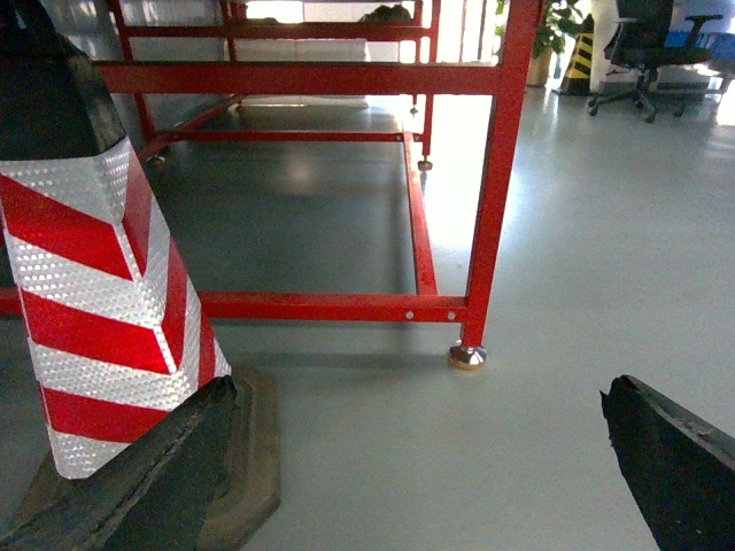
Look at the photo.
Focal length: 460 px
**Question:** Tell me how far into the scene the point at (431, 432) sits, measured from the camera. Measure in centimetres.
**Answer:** 82.1 centimetres or so.

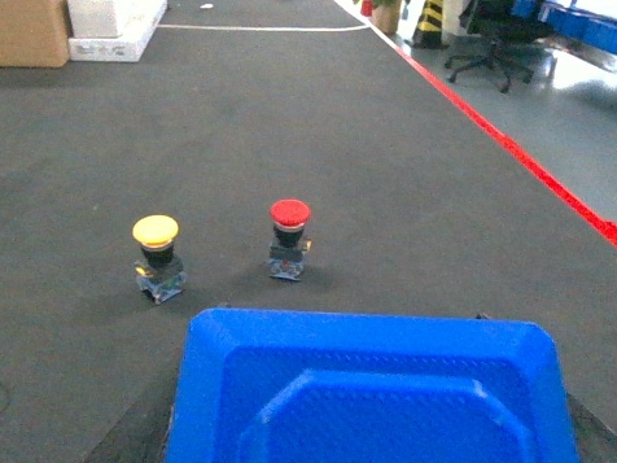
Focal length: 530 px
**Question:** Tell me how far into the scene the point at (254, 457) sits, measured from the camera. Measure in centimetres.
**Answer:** 6.1 centimetres or so.

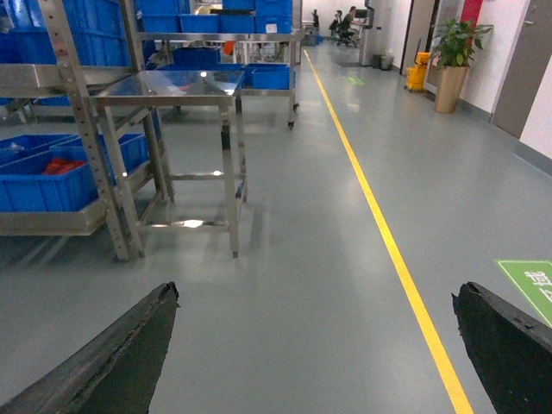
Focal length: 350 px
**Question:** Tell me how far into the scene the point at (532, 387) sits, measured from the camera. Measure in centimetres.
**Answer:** 7.4 centimetres or so.

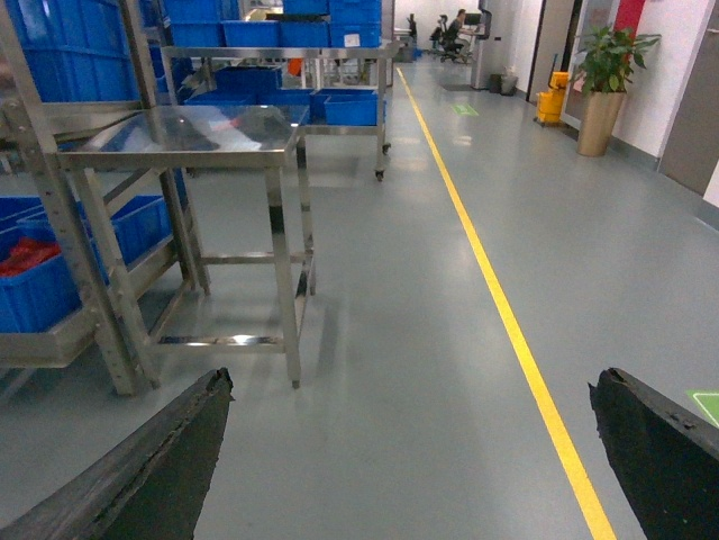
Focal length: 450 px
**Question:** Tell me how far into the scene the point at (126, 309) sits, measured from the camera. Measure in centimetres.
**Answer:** 130.8 centimetres or so.

